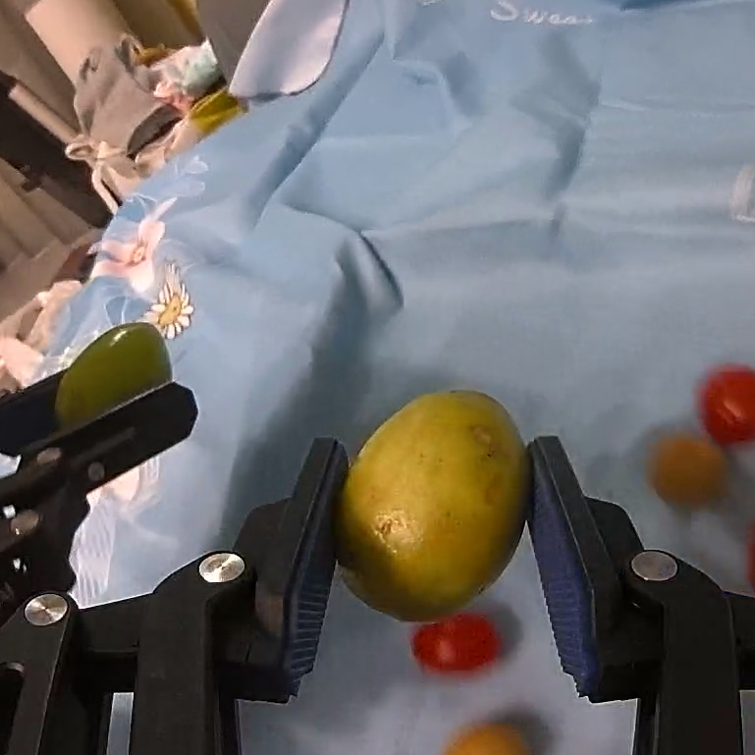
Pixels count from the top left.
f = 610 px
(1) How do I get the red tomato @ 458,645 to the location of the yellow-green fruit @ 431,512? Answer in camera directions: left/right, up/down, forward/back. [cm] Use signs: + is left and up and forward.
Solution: [+0.8, +7.6, -7.6]
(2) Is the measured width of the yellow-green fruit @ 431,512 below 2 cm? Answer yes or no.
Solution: No.
